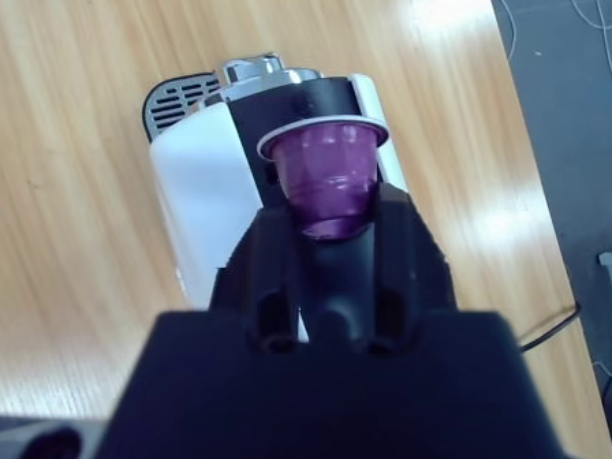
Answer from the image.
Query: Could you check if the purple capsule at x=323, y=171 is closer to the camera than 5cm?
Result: no
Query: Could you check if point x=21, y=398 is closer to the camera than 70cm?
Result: yes
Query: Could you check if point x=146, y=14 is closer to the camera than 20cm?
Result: no
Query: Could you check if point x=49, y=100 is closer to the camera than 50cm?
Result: yes
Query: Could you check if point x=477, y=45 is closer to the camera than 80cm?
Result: yes
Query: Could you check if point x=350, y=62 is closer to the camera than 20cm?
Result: no
